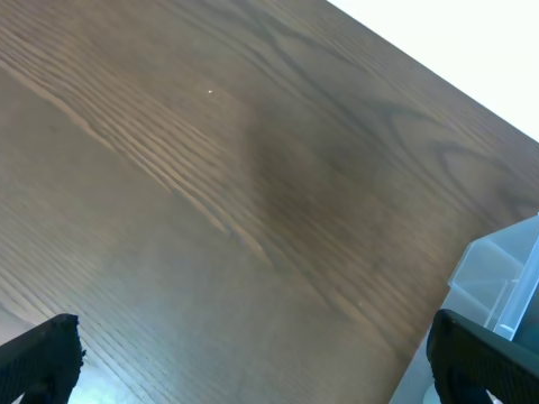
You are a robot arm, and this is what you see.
<question>How far laterally do the gripper fingers have to travel to be aligned with the container seen at (514, 269)?
[A] left 0.235 m
[B] right 0.235 m</question>
<answer>B</answer>
<question>How far should I advance the hand so its fingertips are level with the container seen at (514, 269)?
[A] 0.133 m
[B] 0.188 m
[C] 0.095 m
[D] 0.067 m</question>
<answer>B</answer>
